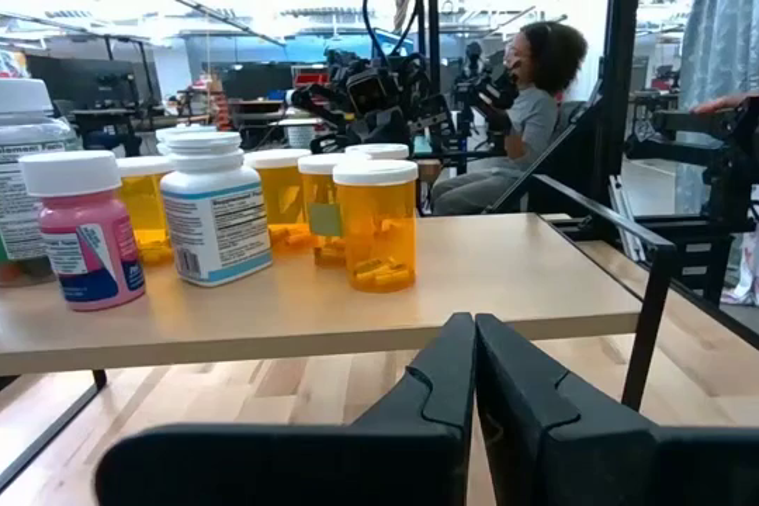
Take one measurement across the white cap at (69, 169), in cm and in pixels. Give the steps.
Actual span ≈ 2.1 cm
Opposite edges: (68, 152), (71, 196)
Apparent span = √((71 - 68)² + (196 - 152)²) = 44 px
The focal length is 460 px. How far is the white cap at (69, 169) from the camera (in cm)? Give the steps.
Distance from the camera = focal length × actual span / apparent span = 460 × 2.1 / 44 = 22.0 cm
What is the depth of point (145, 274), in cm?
28.3
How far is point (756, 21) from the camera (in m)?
2.257
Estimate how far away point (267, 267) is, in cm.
29.1
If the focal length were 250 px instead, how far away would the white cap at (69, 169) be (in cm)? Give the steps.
Distance from the camera = focal length × actual span / apparent span = 250 × 2.1 / 44 = 11.9 cm
